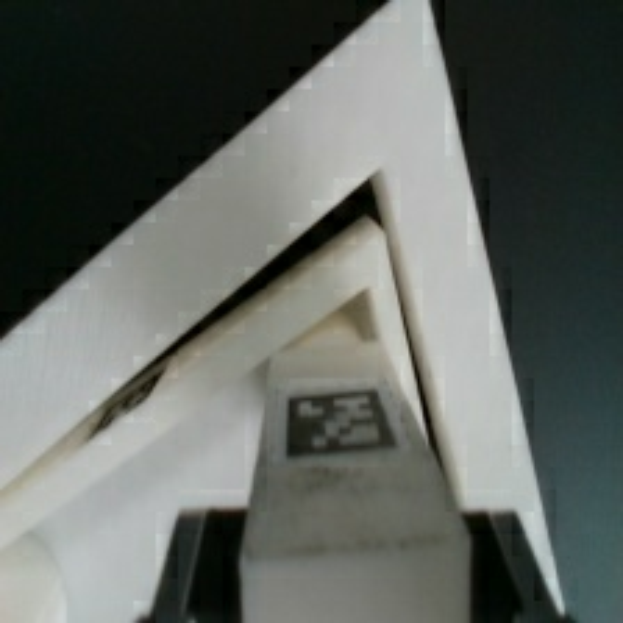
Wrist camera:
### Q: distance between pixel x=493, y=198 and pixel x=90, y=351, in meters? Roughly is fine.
Around 0.12 meters.

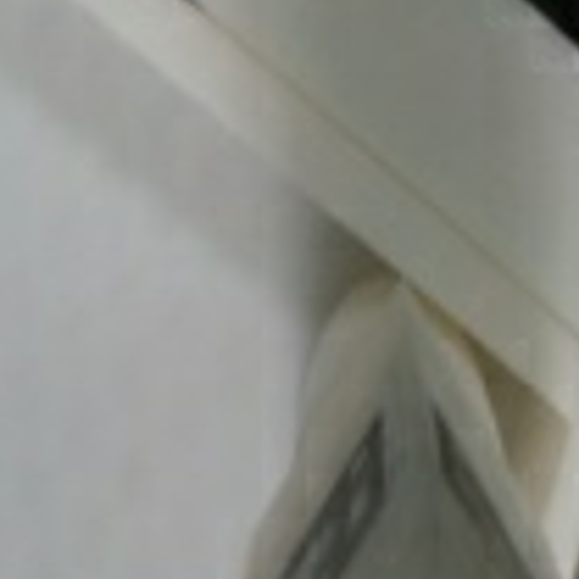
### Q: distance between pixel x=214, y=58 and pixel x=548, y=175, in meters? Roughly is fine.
Around 0.05 meters.

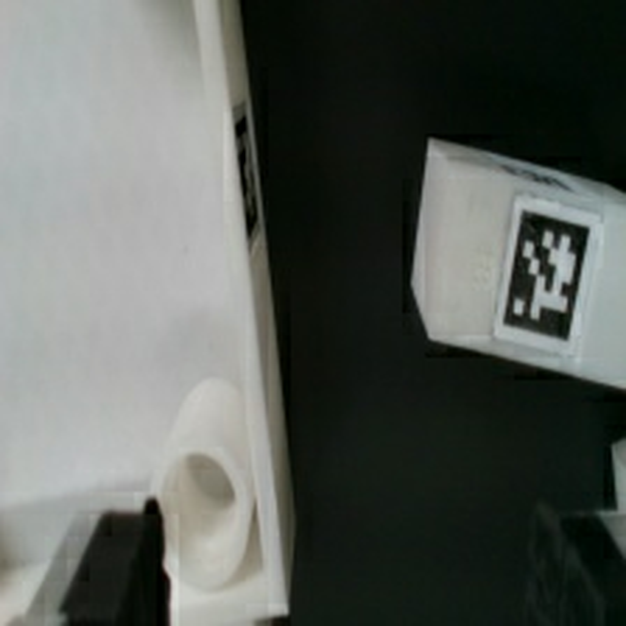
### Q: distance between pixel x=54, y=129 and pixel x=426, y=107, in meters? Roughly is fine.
Around 0.13 meters.

